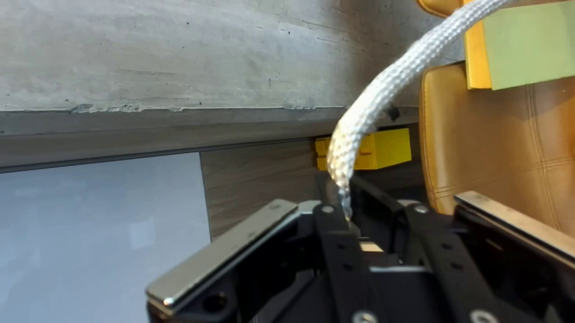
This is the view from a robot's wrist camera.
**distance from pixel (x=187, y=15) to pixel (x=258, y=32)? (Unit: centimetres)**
About 12.0 cm.

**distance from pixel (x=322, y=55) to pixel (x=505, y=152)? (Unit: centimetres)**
About 35.6 cm.

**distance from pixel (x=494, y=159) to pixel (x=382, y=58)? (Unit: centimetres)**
About 34.4 cm.

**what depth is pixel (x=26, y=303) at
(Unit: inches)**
About 34.8 in.

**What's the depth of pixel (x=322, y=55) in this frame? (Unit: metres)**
About 0.625 m.

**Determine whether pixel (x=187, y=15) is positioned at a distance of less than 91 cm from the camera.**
Yes.

